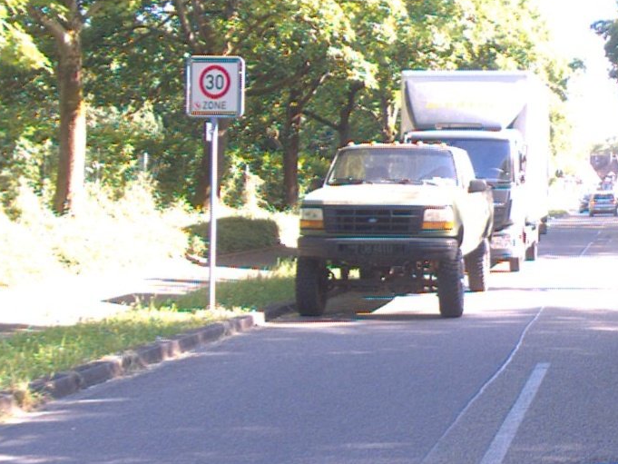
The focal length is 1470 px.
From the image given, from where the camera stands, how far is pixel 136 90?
127 feet

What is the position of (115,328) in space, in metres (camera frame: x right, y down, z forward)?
(-1.93, 0.93, 15.28)

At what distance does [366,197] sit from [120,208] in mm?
11140

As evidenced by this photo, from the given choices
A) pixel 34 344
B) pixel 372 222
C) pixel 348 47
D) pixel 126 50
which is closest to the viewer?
pixel 34 344

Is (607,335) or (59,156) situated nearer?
(607,335)

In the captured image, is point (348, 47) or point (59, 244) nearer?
point (59, 244)

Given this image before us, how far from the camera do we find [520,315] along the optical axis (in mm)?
17684

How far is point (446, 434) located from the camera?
913 cm

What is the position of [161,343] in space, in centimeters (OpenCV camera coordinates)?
(-134, 98, 1391)

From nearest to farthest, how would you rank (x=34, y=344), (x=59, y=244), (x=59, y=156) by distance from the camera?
1. (x=34, y=344)
2. (x=59, y=244)
3. (x=59, y=156)

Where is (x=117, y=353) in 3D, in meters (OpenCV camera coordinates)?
(-1.62, 0.99, 12.93)

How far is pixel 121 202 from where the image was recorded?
94.2ft

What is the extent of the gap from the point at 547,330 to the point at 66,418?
273 inches

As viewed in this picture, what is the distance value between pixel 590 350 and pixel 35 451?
20.8 feet

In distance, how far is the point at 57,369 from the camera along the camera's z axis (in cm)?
1188

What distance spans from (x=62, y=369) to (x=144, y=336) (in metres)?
2.43

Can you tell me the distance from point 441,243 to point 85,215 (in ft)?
30.6

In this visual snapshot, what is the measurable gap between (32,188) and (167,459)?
16241 millimetres

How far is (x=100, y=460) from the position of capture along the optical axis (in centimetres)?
871

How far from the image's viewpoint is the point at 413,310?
1860cm

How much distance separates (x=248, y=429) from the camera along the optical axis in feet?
31.7

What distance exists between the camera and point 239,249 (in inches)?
1213

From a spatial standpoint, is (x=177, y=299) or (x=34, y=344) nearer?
(x=34, y=344)
